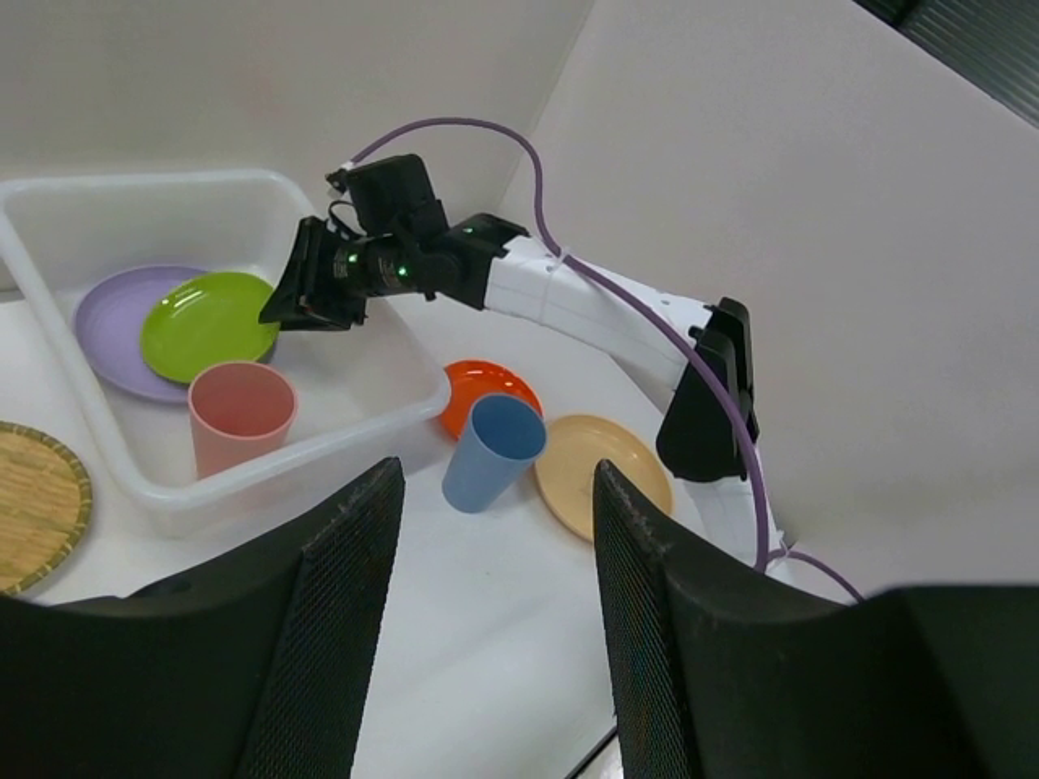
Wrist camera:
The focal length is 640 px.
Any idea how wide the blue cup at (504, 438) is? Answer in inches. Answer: approx. 2.9 in
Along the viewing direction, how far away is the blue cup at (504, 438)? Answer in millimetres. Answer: approx. 700 mm
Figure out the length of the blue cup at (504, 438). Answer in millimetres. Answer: approx. 135 mm
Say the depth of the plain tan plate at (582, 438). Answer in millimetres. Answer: approx. 861 mm
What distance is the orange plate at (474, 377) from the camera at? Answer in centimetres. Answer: approx. 85.0 cm
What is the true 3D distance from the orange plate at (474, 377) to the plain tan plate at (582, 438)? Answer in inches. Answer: approx. 6.5 in
